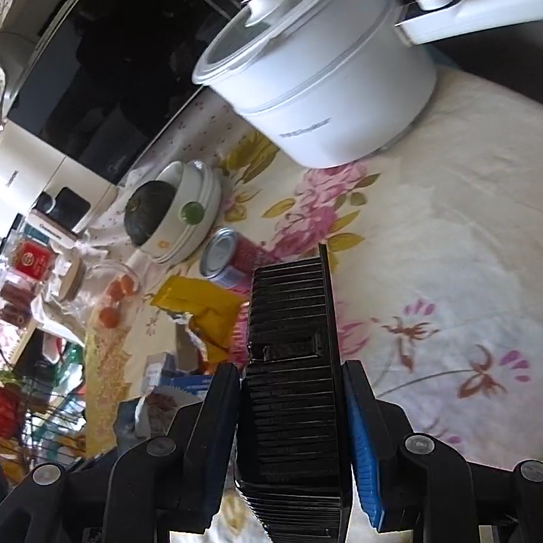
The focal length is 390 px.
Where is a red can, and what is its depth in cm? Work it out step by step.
Pixel: (229, 261)
Edges: (222, 286), (250, 240)
Apparent size = √((250 - 222)² + (286 - 240)²) = 54 px
Real size ≈ 4.8 cm
Depth = focal length · real size / apparent size = 390 · 4.8 / 54 = 34.7 cm
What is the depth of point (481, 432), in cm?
20.5
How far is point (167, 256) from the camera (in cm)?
54.0
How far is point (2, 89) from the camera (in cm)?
39.3
